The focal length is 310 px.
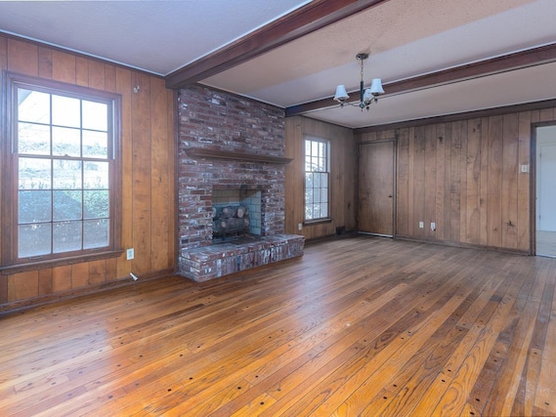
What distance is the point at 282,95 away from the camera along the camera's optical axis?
4574mm

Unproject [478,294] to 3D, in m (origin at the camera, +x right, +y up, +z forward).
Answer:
(2.08, -0.89, 3.12)

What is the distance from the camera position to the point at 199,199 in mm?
4140

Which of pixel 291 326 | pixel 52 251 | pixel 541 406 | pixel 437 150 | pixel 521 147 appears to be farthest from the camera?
pixel 437 150

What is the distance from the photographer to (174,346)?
7.29 feet

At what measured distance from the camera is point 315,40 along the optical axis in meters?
2.86

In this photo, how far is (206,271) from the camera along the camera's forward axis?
3.71m

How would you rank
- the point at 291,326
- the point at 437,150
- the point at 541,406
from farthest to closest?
the point at 437,150 → the point at 291,326 → the point at 541,406

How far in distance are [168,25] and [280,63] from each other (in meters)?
1.22

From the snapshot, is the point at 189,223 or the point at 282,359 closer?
the point at 282,359

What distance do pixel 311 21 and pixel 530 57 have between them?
2340 millimetres

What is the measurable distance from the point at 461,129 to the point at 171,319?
5.76m

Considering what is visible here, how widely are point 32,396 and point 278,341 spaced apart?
1.43 metres

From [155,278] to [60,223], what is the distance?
1179 mm

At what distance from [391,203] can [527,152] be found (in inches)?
98.6

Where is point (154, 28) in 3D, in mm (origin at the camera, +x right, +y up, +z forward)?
(-1058, 1553, 2711)

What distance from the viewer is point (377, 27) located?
2590 millimetres

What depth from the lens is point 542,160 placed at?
23.5 feet

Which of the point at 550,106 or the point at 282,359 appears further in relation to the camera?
the point at 550,106

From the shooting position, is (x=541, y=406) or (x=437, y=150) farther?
(x=437, y=150)

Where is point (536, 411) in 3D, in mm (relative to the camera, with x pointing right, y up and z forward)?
(1287, -1008, 1482)

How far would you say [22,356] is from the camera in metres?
2.12

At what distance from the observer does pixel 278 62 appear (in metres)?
3.39
